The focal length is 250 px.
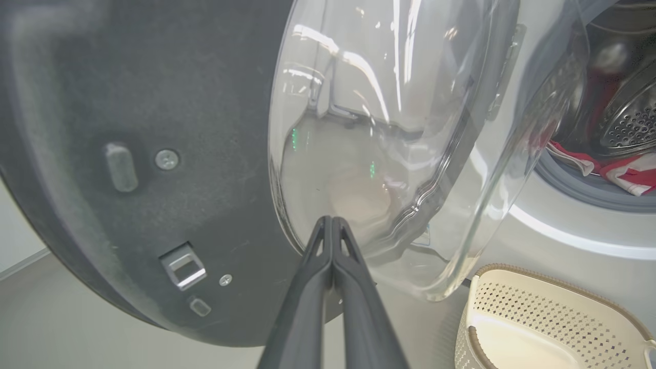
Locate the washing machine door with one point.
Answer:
(128, 216)

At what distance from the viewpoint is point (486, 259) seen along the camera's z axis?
0.430 m

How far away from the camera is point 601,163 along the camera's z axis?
0.295 metres

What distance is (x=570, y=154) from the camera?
1.001 feet

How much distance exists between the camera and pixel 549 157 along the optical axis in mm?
318
